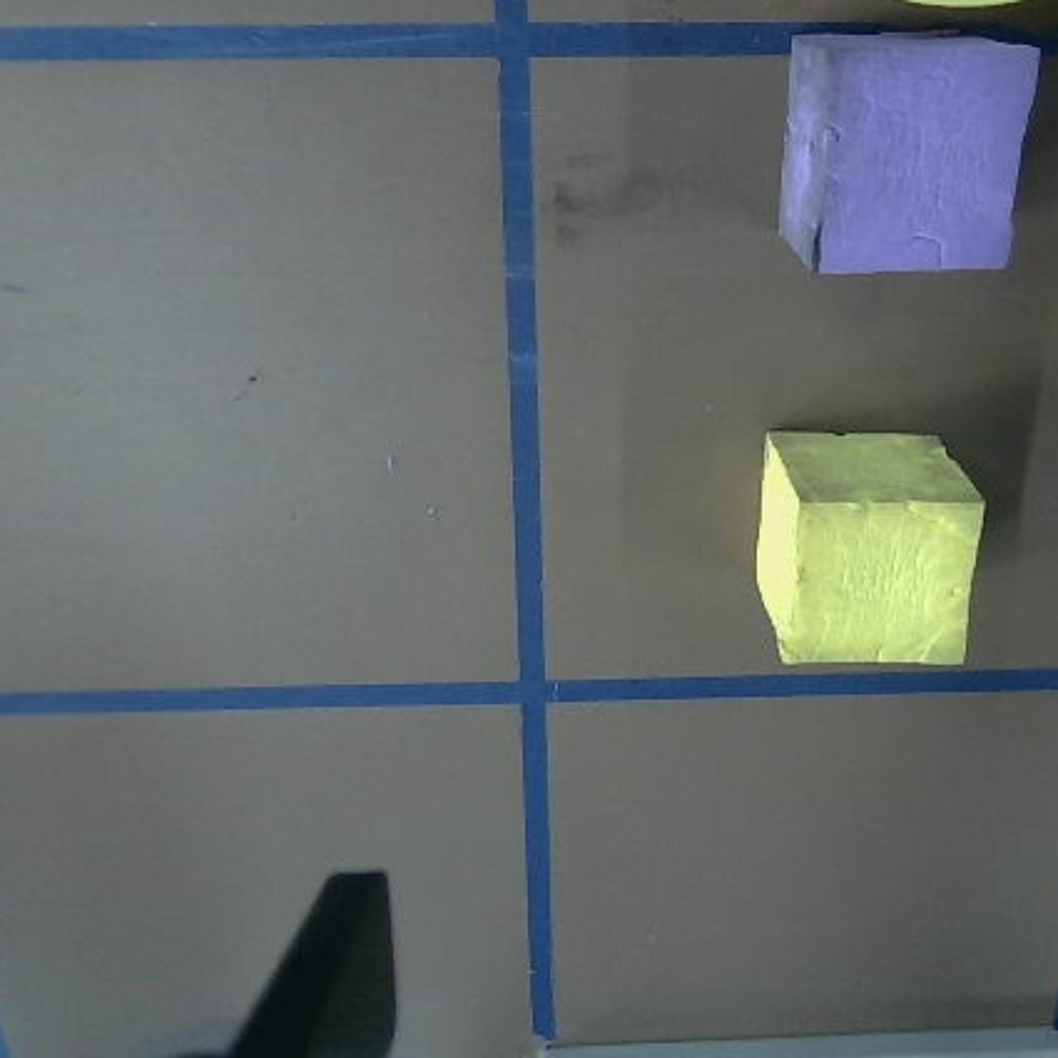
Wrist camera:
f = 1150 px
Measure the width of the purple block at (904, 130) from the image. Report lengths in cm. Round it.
Close to 7 cm.
